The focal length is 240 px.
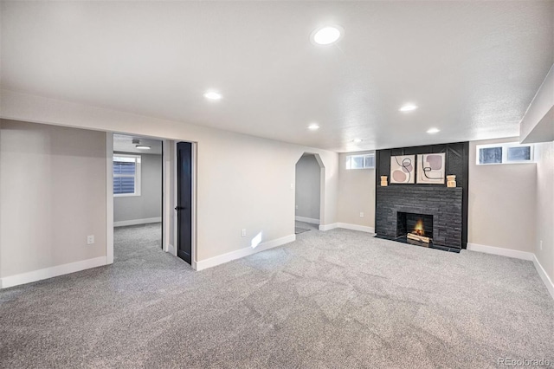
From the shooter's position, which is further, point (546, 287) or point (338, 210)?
point (338, 210)

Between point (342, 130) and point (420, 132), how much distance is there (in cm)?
139

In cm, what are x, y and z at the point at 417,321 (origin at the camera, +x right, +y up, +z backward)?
(141, -137, -235)

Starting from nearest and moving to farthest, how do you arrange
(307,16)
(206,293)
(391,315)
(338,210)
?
(307,16) < (391,315) < (206,293) < (338,210)

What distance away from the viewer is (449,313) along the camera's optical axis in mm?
2494

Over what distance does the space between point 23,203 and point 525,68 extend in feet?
17.9

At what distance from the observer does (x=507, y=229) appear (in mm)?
4418

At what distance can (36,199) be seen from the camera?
3219mm

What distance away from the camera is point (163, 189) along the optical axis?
4676mm

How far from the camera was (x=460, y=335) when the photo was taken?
7.06 ft

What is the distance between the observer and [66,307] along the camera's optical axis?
2.54m

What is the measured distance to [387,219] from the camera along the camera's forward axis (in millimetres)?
6023

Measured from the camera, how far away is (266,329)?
221 centimetres

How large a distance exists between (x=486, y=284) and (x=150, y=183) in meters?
8.25

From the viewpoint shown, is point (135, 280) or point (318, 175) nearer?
point (135, 280)

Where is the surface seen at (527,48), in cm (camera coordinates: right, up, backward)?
(154, 84, -144)

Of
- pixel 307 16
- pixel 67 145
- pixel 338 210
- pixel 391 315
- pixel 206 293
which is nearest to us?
pixel 307 16

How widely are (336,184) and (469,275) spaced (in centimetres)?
390

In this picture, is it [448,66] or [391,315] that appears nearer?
[448,66]

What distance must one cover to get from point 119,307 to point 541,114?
4.48m

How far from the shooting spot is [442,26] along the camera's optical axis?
125cm

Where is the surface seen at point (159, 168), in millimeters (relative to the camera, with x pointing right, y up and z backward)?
(-3800, 519, -7617)

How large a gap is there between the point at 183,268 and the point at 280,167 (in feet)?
8.85
